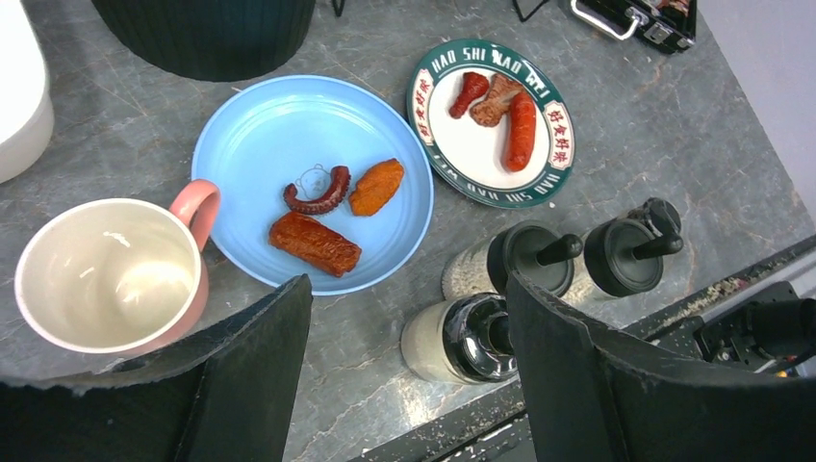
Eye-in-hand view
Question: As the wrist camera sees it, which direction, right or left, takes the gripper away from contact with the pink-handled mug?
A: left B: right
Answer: B

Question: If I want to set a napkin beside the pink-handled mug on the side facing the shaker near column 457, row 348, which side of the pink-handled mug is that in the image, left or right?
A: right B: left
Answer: A

